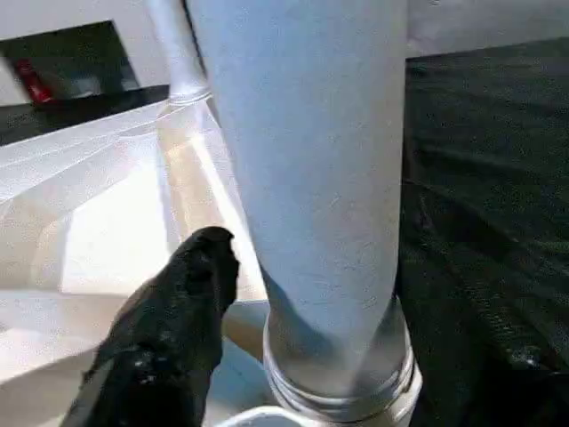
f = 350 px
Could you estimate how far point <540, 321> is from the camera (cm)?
17.5 centimeters or so.
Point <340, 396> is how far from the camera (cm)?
Somewhere near 9.3 centimeters.
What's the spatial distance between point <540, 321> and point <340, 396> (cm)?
Best guess: 14.1 centimeters.
